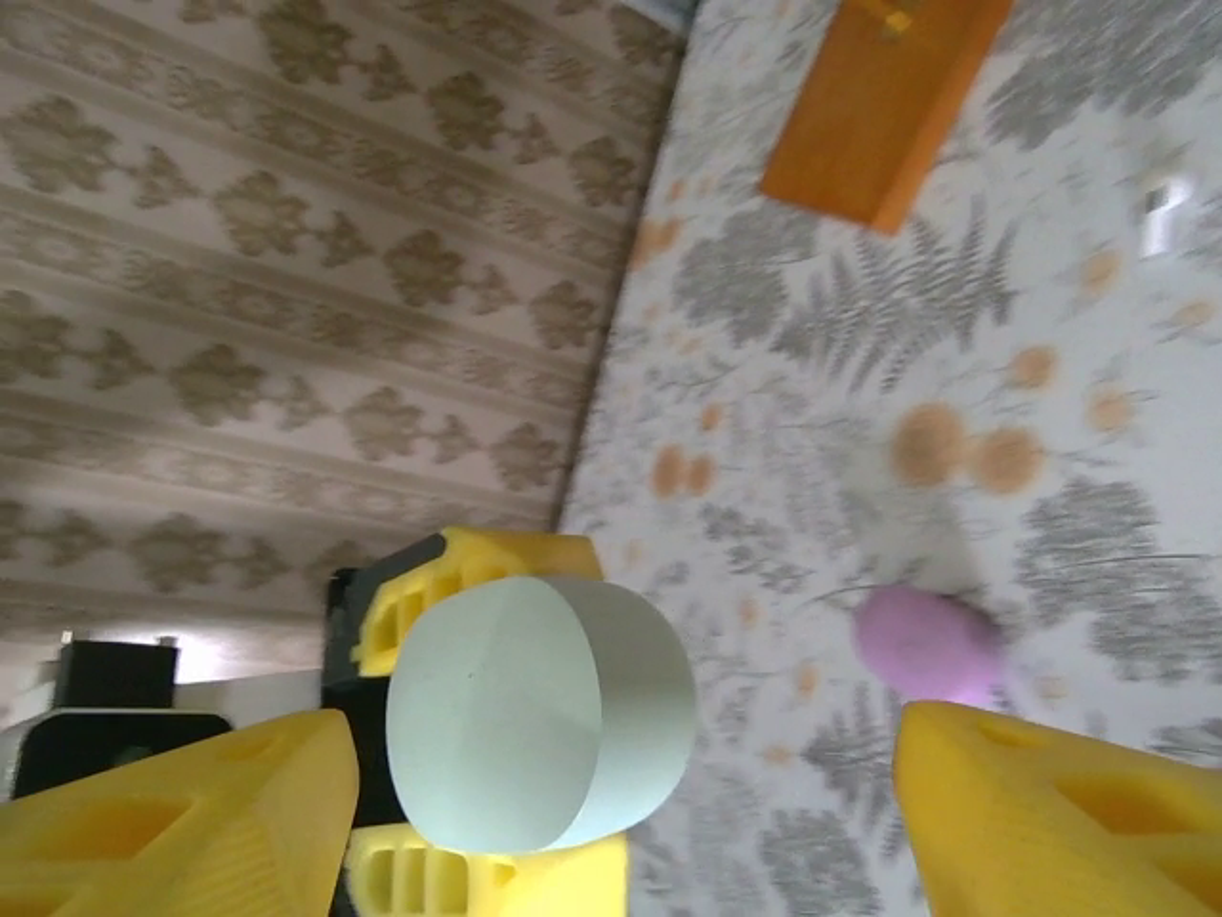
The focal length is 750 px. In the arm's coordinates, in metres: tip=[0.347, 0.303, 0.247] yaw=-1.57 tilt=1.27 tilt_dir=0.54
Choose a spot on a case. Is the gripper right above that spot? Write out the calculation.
Case: at (541, 711)
Going straight down, the gripper lands: right of the picture
Offset right in the picture ≈ -0.014 m
Offset up in the picture ≈ 0.006 m
Picture right, in the arm's axes = (cos(yaw), sin(yaw)) = (cos(-1.57), sin(-1.57)) = (0.001, -1.000)
Picture up, in the arm's axes = (-sin(yaw), cos(yaw)) = (1.000, 0.001)
Move = offset right × picture right + offset up × picture up = -0.014 × (0.001, -1.000) + 0.006 × (1.000, 0.001) = (0.006, 0.014) m
New position = tip + move = (0.347, 0.303) + (0.006, 0.014) = (0.353, 0.317) m
Length of the move = √(0.006² + 0.014²) = 0.015 m
Lined up (within 0.02 m)? 0.015 < 0.02, so yes
